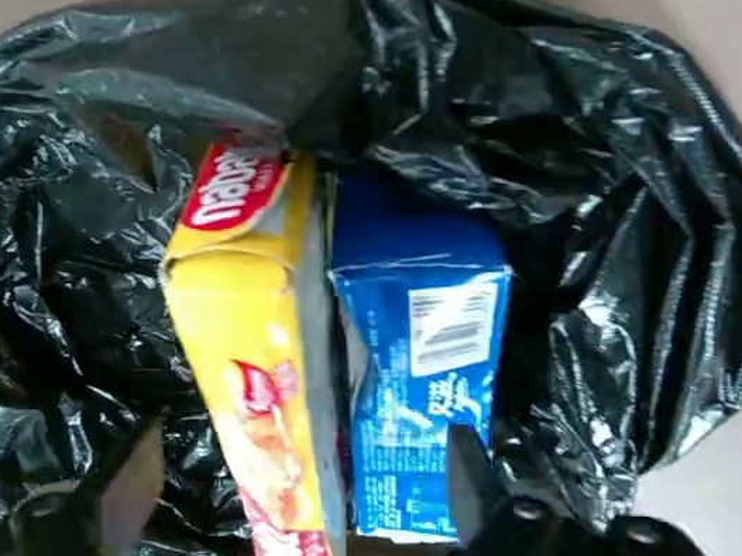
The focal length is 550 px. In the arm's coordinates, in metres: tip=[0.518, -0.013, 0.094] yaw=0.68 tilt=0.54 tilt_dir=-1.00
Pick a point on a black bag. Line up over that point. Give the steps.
Black bag: at (587, 153)
Where the gripper would land: (307, 426)
Error right in the image ≈ 0.077 m
Error up in the image ≈ 0.062 m
Image right, in the arm's axes = (cos(yaw), sin(yaw)) = (cos(0.68), sin(0.68)) = (0.778, 0.629)
Image up, in the arm's axes = (-sin(yaw), cos(yaw)) = (-0.629, 0.778)
Move = error right × image right + error up × image up = 0.077 × (0.778, 0.629) + 0.062 × (-0.629, 0.778) = (0.021, 0.097) m
Target = tip + move = (0.518, -0.013) + (0.021, 0.097) = (0.539, 0.084) m
Length of the move = √(0.021² + 0.097²) = 0.099 m
Lined up to begin with (within 0.02 m)? 0.099 ≥ 0.02, so no
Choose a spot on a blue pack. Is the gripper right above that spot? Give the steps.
Blue pack: at (426, 364)
Where the gripper would land: (307, 426)
Error right in the image ≈ 0.036 m
Error up in the image ≈ -0.002 m
Image right, in the arm's axes = (cos(yaw), sin(yaw)) = (cos(0.68), sin(0.68)) = (0.778, 0.629)
Image up, in the arm's axes = (-sin(yaw), cos(yaw)) = (-0.629, 0.778)
Move = error right × image right + error up × image up = 0.036 × (0.778, 0.629) + (-0.002) × (-0.629, 0.778) = (0.029, 0.021) m
Target = tip + move = (0.518, -0.013) + (0.029, 0.021) = (0.547, 0.008) m
Length of the move = √(0.029² + 0.021²) = 0.036 m
Lined up (within 0.02 m)? 0.036 ≥ 0.02, so no
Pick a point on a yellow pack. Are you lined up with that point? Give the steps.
Yellow pack: at (250, 393)
Where the gripper would land: (307, 426)
Error right in the image ≈ -0.014 m
Error up in the image ≈ 0.018 m
Image right, in the arm's axes = (cos(yaw), sin(yaw)) = (cos(0.68), sin(0.68)) = (0.778, 0.629)
Image up, in the arm's axes = (-sin(yaw), cos(yaw)) = (-0.629, 0.778)
Move = error right × image right + error up × image up = -0.014 × (0.778, 0.629) + 0.018 × (-0.629, 0.778) = (-0.022, 0.005) m
Target = tip + move = (0.518, -0.013) + (-0.022, 0.005) = (0.496, -0.008) m
Length of the move = √((-0.022)² + 0.005²) = 0.023 m
Lined up (within 0.02 m)? 0.023 ≥ 0.02, so no
